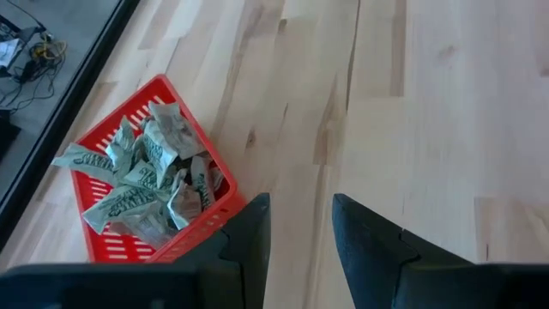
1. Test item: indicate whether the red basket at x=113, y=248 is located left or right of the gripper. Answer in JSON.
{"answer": "left"}
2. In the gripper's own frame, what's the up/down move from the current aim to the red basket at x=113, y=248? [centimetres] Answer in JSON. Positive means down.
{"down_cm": 7.7}
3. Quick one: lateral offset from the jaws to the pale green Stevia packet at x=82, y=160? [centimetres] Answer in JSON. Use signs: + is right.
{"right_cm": -17.8}
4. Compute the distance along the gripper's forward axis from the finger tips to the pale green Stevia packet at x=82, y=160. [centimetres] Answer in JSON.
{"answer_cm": 12.5}
